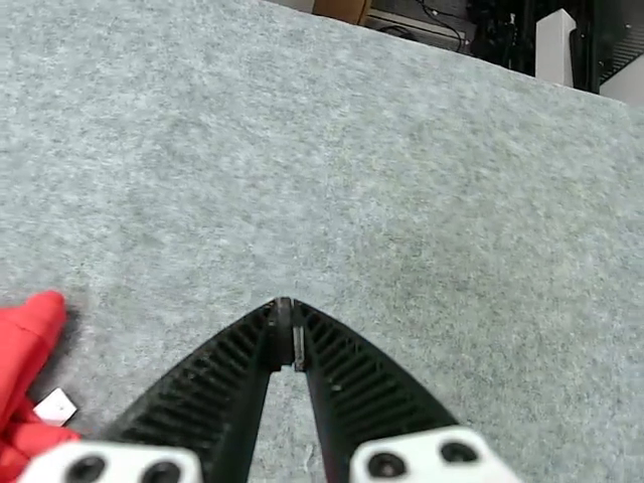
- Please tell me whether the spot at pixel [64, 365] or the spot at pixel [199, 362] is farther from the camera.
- The spot at pixel [64, 365], I'd say.
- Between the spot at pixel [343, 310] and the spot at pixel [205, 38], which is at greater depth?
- That would be the spot at pixel [205, 38].
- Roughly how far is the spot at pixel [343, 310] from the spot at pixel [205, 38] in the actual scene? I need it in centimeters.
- ~19.4 centimetres
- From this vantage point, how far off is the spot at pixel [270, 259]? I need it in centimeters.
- Roughly 26.0 centimetres from the viewpoint.
